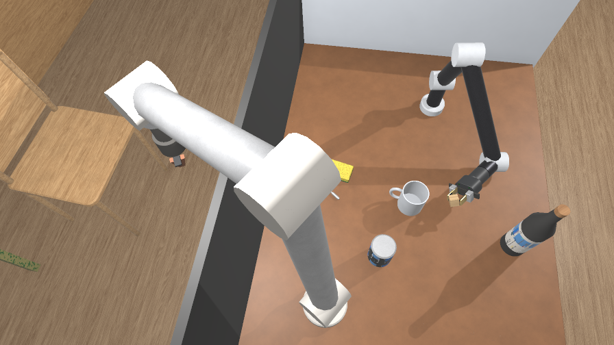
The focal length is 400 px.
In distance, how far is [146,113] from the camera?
29.52 inches

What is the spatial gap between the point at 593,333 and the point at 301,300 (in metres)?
1.490

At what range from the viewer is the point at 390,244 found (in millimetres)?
1159

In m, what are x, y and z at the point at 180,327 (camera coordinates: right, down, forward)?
(-0.227, 0.279, 0.713)

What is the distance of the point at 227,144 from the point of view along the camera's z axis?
0.586 m

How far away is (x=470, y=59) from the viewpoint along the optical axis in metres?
1.093

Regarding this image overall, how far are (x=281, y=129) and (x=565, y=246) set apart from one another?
5.024 feet

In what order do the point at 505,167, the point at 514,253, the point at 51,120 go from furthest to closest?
1. the point at 51,120
2. the point at 505,167
3. the point at 514,253

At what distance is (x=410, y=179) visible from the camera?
1.372 meters

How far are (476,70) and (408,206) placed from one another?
44.7cm

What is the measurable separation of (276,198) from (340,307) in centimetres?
69.4

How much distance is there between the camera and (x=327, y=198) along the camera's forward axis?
4.429ft

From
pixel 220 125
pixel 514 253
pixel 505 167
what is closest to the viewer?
pixel 220 125

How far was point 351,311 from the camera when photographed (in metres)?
1.183

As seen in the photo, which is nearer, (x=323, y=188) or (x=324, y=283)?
(x=323, y=188)

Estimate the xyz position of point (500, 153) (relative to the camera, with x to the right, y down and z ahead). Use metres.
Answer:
(0.632, -0.062, 1.297)

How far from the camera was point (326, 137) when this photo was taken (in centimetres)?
146.1

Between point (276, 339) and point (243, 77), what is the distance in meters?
1.735

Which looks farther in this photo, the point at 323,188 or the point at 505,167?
the point at 505,167

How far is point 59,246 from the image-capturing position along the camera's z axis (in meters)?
2.025

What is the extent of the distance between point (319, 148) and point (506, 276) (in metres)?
0.979

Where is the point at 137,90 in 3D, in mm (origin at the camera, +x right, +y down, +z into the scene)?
(-335, -163, 783)
